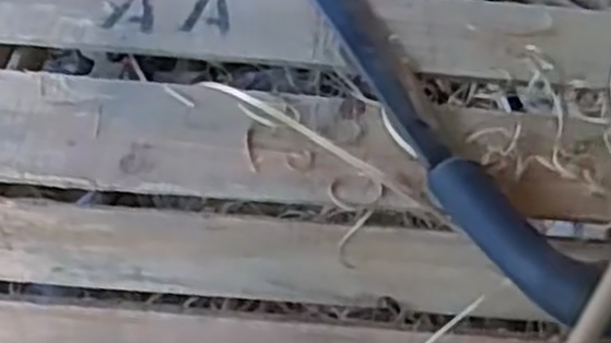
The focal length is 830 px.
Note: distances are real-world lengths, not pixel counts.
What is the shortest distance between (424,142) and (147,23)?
23.0 cm

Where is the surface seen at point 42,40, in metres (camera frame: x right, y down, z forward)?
(-0.189, -0.094, 0.599)

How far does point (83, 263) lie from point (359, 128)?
211mm

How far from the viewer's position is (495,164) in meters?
0.534

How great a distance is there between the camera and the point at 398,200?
0.522 meters

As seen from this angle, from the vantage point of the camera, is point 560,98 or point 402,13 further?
point 402,13

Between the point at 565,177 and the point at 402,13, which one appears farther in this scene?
the point at 402,13

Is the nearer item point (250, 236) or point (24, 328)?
point (250, 236)

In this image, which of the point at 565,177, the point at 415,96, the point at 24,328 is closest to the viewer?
the point at 565,177

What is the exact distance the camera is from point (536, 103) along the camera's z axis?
56.8cm

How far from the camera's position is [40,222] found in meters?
0.546

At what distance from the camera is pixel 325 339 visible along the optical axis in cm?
62.8

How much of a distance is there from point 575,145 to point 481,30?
130 mm

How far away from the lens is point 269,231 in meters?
0.538

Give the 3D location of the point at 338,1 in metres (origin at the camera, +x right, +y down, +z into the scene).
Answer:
(0.025, -0.130, 0.636)

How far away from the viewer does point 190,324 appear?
627mm

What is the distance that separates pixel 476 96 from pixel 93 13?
0.939 feet

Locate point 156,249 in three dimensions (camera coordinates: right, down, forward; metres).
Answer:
(-0.099, 0.052, 0.553)

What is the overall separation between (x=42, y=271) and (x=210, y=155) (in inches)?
6.12

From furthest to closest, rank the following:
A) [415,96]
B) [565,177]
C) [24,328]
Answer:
[24,328] > [415,96] > [565,177]

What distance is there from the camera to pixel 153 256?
557 millimetres

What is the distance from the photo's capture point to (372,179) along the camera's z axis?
0.528 metres

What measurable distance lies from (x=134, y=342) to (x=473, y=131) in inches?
11.95
